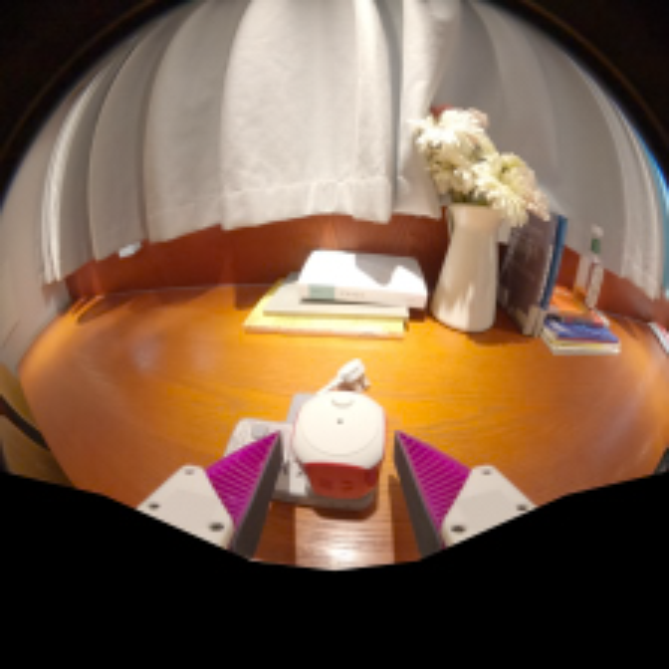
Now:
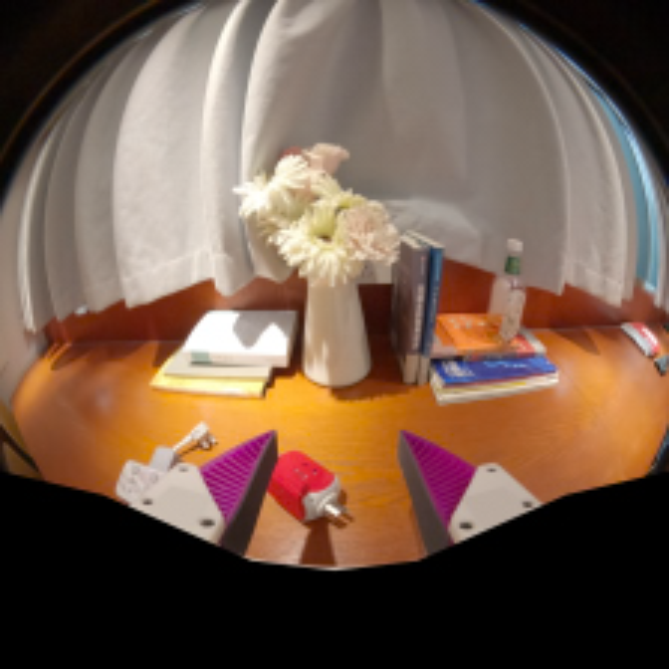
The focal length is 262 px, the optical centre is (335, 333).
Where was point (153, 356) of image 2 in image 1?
[233, 299]
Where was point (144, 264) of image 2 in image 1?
[259, 180]
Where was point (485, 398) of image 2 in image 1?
[580, 354]
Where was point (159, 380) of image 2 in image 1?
[258, 320]
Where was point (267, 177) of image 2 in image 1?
[435, 121]
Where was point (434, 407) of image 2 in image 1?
[551, 356]
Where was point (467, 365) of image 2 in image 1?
[564, 325]
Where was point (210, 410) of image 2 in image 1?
[341, 351]
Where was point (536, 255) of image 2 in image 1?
[606, 243]
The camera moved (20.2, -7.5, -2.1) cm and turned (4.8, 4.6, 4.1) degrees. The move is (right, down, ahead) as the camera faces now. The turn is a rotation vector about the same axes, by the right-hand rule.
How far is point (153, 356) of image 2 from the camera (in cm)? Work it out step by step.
In image 1: (233, 299)
Lens distortion: too large to triangulate
Depth ≈ 57.1 cm
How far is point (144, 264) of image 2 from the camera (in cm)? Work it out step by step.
In image 1: (259, 180)
Lens distortion: too large to triangulate
Depth ≈ 40.0 cm
